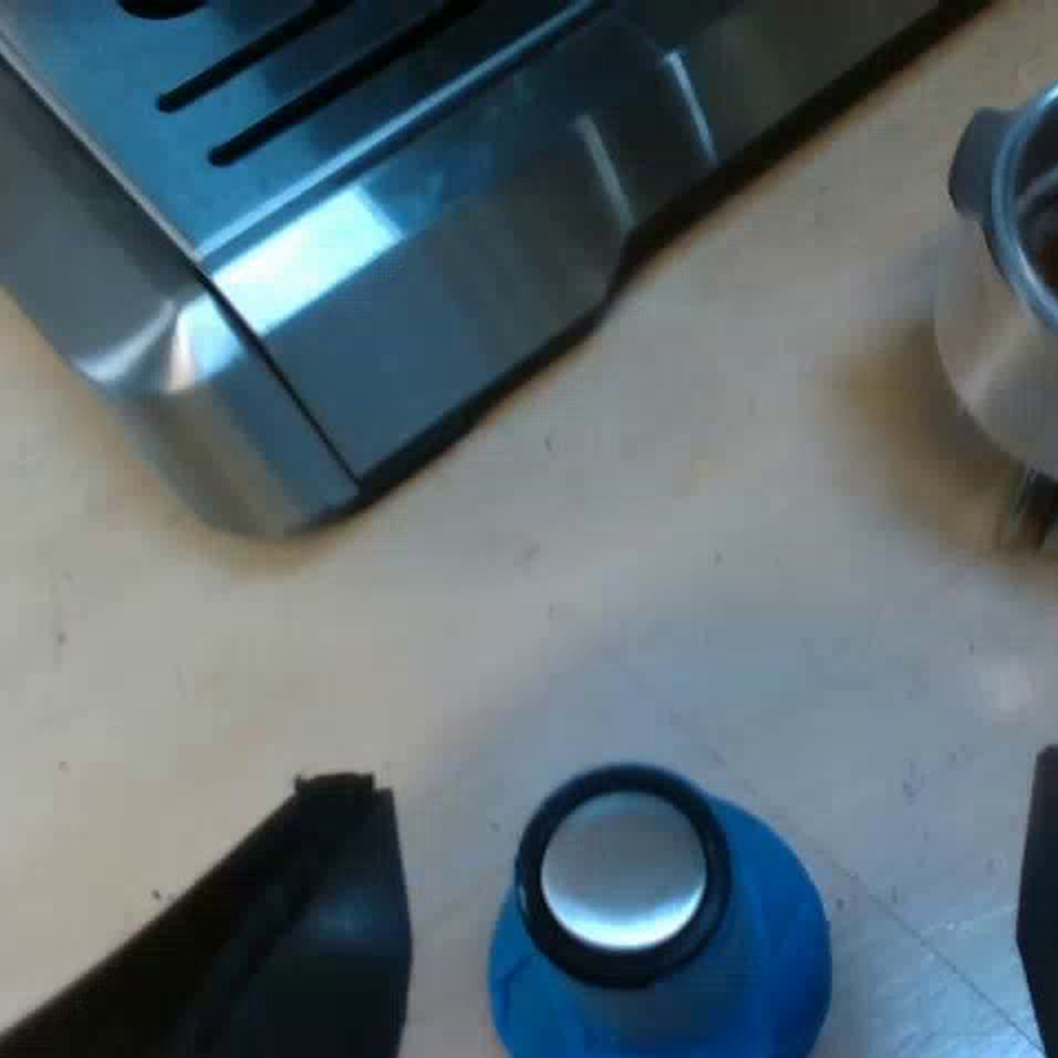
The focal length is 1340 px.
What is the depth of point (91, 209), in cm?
20.8
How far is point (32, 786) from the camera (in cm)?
22.6
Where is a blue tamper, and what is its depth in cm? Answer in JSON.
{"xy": [662, 924], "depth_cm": 14.1}
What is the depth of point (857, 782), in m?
0.219
